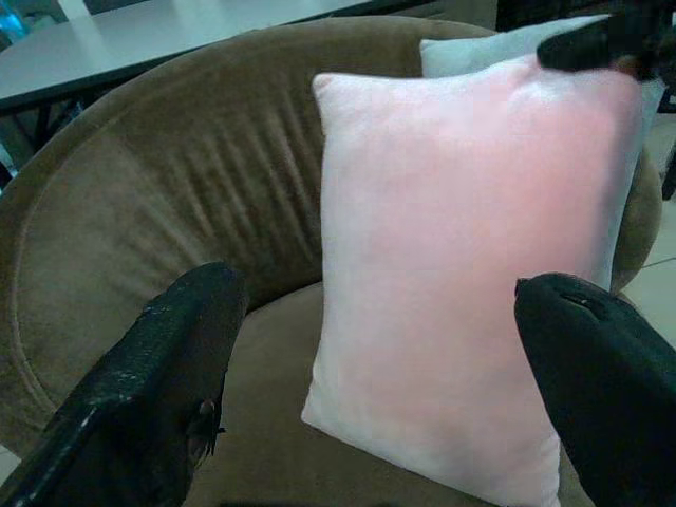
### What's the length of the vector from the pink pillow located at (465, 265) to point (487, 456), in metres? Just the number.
0.159

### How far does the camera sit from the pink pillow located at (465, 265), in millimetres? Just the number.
309

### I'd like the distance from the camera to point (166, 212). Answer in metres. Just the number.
0.612

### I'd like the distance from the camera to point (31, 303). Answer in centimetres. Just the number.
48.2

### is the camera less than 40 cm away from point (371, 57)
no

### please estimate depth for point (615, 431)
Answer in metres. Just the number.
0.068

